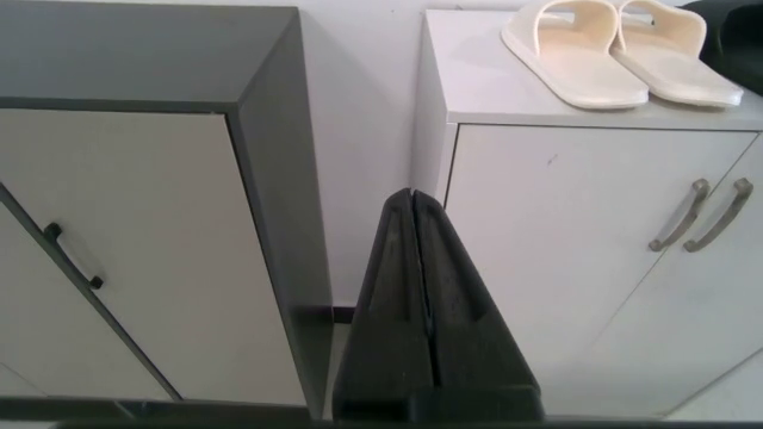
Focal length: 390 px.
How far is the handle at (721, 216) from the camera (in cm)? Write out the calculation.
Physical size: about 7.5 cm
Opposite edges: (692, 252), (749, 182)
Size in the image = sqrt((749 - 692)^2 + (252 - 182)^2) = 90 px
Depth = focal length * physical size / size in the image = 390 * 7.5 / 90 = 32.5 cm
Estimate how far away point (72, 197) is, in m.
0.332
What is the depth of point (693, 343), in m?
0.481
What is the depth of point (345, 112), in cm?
51.1
